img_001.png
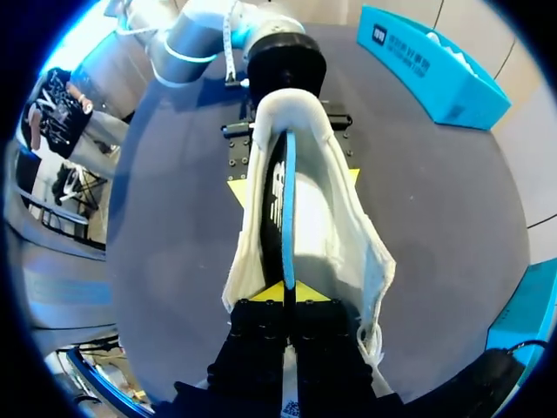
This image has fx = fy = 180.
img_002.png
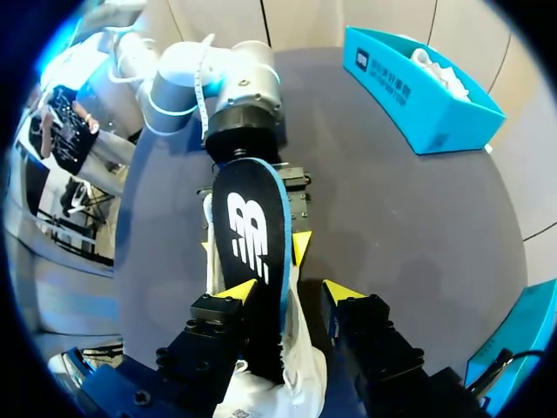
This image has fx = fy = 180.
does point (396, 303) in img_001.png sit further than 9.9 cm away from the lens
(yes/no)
Yes
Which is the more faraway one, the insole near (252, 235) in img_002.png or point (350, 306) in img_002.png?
The insole near (252, 235) in img_002.png, I'd say.
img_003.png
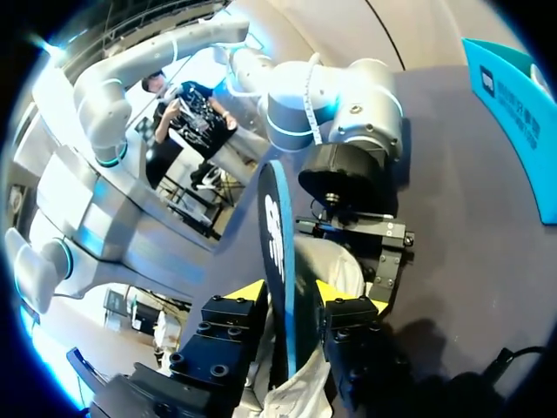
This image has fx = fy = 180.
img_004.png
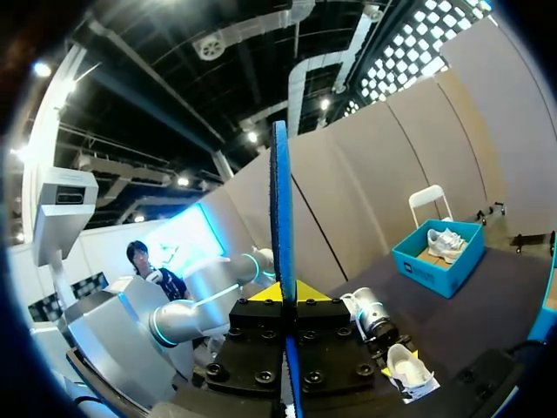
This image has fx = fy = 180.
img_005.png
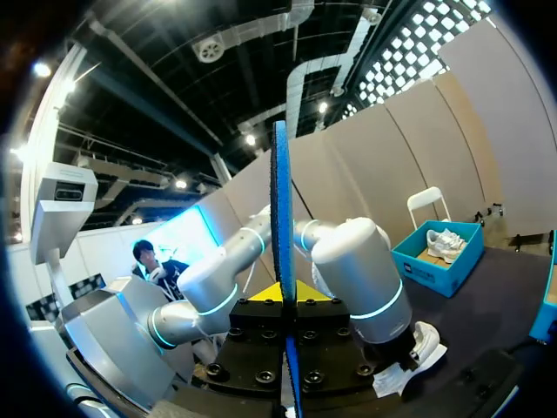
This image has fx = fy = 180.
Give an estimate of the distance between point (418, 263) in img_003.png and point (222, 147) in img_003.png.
Just about 146.3 cm.
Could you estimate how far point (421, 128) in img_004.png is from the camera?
I'd say 151.8 cm.
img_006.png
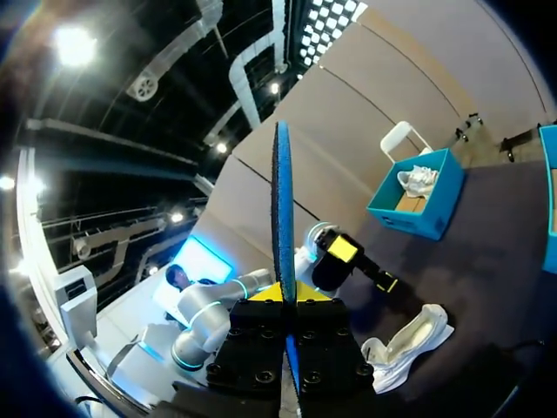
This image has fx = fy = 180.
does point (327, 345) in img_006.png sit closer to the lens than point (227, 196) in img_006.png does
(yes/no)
Yes
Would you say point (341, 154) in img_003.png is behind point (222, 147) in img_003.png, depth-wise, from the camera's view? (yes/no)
No
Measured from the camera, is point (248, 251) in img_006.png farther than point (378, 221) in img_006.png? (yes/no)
Yes
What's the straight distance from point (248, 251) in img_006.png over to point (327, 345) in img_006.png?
Somewhere around 216.3 cm.
